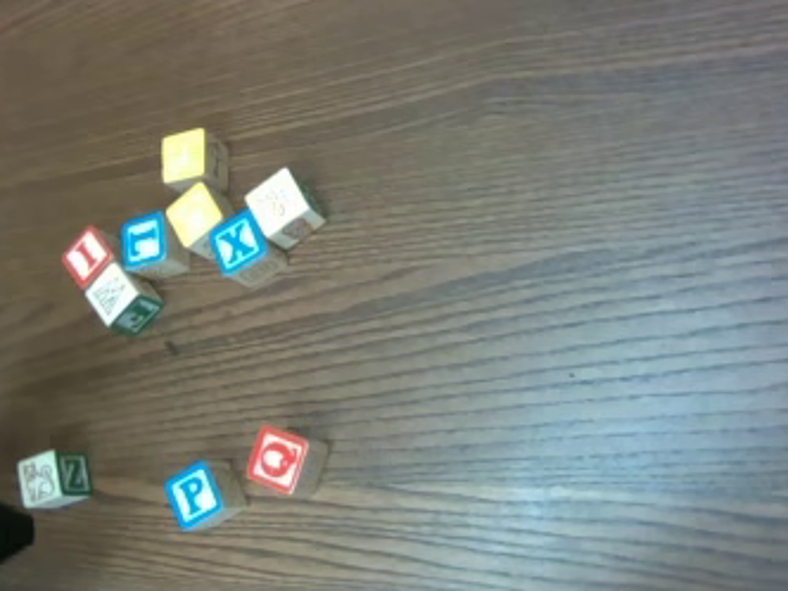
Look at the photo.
<question>After turning the picture upside down, would the block at (207, 499) end up nearer the bottom edge than the cube at (198, 160)?</question>
<answer>no</answer>
<question>Reading the picture as a north-up map, is the block at (207, 499) further north than the cube at (198, 160)?</question>
<answer>no</answer>
